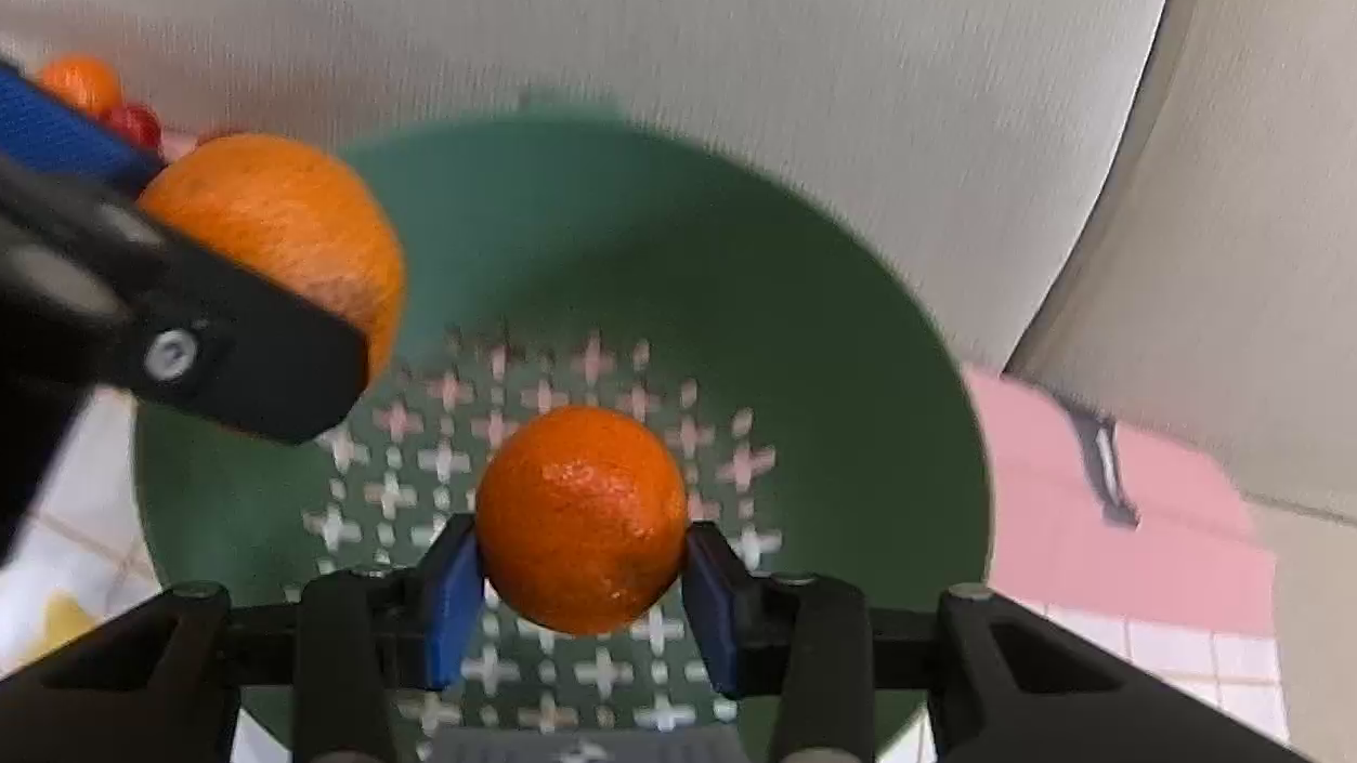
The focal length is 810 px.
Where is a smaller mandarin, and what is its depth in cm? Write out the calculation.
Position in the image: (583, 504)
Edge pixels: (581, 406), (581, 634)
Apparent size = 634 - 406 = 228 px
Real size ~ 3.7 cm
Distance = focal length * real size / apparent size = 810 * 3.7 / 228 = 13.1 cm
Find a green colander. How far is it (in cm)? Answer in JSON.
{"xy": [583, 260], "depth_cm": 24.2}
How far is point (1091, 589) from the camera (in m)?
0.233
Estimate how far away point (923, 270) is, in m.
0.277
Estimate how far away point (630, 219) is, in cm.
23.4
